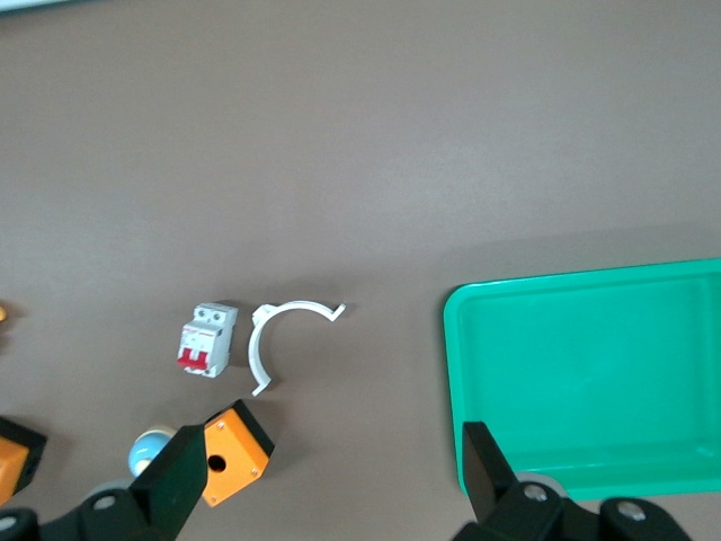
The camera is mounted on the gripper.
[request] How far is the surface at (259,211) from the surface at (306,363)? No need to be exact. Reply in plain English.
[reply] About 19 cm apart.
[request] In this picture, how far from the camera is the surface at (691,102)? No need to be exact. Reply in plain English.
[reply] Roughly 48 cm.
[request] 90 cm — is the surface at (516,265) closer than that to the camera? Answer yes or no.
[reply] Yes
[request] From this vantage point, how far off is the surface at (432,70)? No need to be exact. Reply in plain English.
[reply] 49 cm.
